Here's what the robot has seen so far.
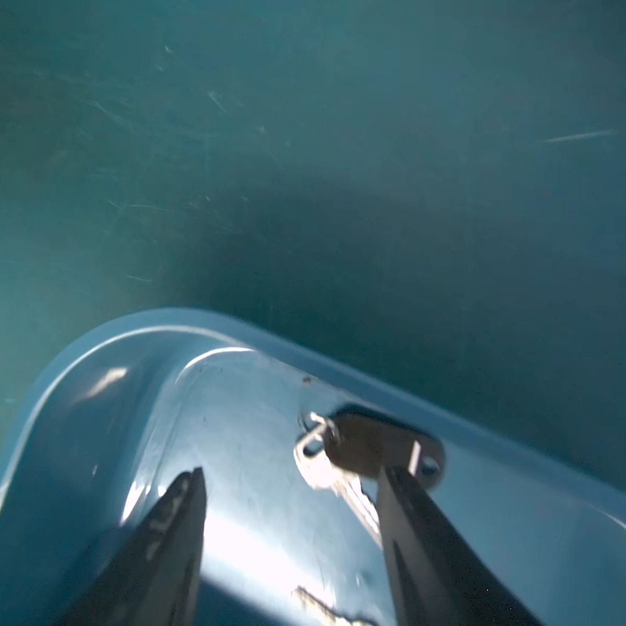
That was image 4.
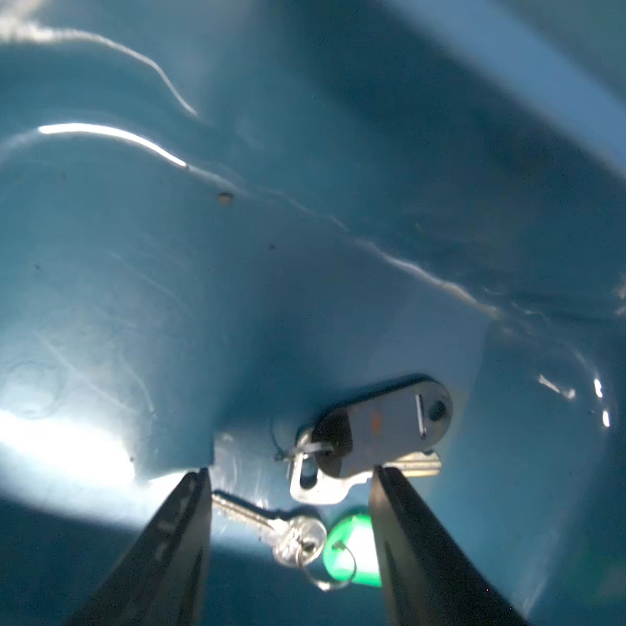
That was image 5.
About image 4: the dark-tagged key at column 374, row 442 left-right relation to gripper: Right
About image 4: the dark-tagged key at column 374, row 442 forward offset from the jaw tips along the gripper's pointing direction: 0.045 metres
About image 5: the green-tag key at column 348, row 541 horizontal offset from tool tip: Right 0.017 metres
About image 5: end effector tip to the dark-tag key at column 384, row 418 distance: 0.036 metres
